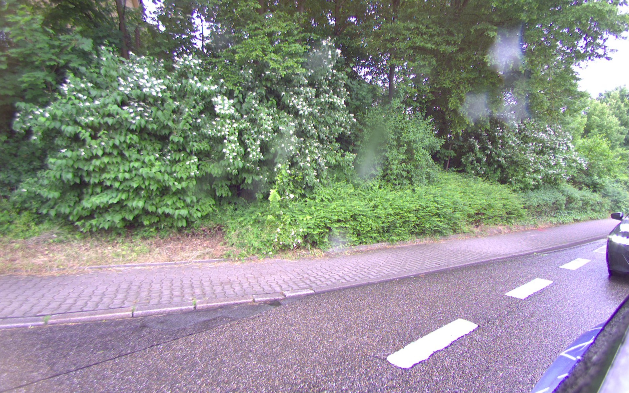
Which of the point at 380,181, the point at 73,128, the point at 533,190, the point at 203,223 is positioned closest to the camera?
the point at 73,128

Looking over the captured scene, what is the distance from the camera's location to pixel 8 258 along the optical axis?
5.35 meters

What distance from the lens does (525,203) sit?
1144cm

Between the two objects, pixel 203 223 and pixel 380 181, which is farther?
pixel 380 181

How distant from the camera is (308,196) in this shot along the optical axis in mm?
7804

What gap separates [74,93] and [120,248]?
9.03ft

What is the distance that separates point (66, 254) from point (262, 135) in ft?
13.1

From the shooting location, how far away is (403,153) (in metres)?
9.24

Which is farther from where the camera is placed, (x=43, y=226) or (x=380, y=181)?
(x=380, y=181)

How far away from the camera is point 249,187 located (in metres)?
7.31

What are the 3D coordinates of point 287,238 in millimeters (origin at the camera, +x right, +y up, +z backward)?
(-462, -894, -6525)

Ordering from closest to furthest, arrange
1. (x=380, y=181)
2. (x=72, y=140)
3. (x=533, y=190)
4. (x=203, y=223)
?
(x=72, y=140)
(x=203, y=223)
(x=380, y=181)
(x=533, y=190)

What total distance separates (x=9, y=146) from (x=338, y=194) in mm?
7160

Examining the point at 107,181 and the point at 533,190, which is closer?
the point at 107,181

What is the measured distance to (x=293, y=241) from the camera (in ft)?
21.5

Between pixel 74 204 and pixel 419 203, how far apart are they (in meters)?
7.66

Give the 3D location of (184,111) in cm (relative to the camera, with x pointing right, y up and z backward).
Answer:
(-241, 149, -621)

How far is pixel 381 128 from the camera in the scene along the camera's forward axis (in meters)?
8.88

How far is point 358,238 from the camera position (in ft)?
25.5

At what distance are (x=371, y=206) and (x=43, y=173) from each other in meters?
6.52

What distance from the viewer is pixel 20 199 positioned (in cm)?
610

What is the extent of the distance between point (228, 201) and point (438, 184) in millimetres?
6436

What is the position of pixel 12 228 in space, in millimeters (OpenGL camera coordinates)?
(-5507, -627, -6020)
